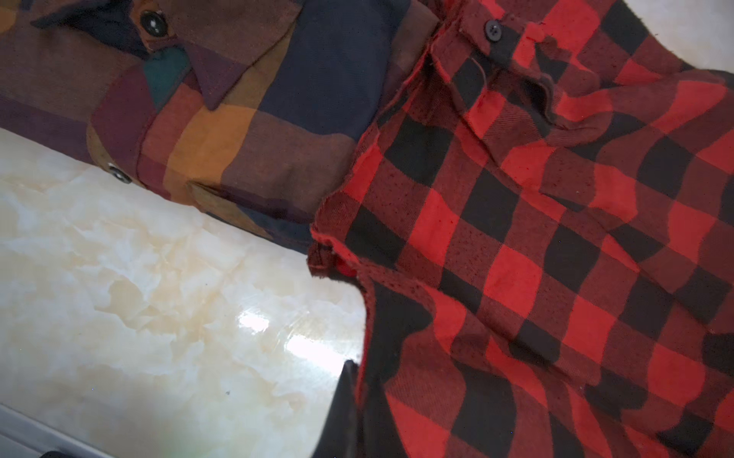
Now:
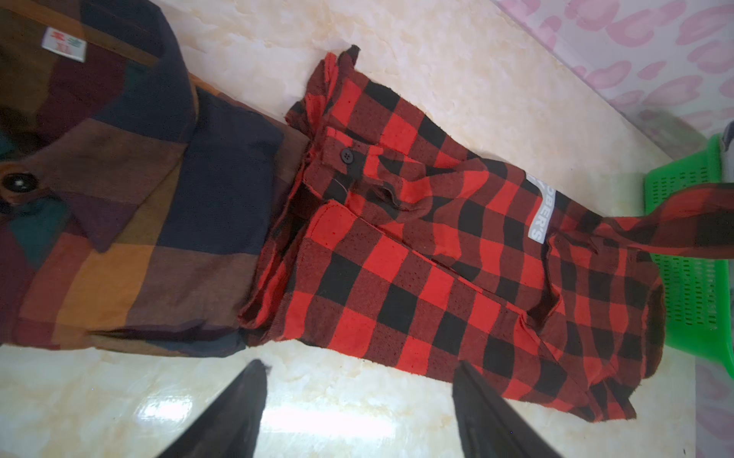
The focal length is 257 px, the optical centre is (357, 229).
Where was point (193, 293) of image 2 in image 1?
[285, 167]
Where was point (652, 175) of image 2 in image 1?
out of view
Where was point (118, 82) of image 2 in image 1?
out of view
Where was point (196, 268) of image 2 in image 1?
[292, 141]
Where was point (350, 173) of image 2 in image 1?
[494, 55]
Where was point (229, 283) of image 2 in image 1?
[323, 165]
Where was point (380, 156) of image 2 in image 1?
[537, 44]
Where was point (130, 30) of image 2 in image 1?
out of view
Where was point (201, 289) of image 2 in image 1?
[294, 164]
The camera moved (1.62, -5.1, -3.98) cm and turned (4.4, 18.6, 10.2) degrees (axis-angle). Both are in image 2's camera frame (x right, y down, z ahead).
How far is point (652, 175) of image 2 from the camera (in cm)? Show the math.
In image 1: out of view, so can't triangulate
Depth: about 49.1 cm
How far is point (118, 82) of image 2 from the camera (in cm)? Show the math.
In image 1: out of view, so can't triangulate
Depth: about 17.9 cm
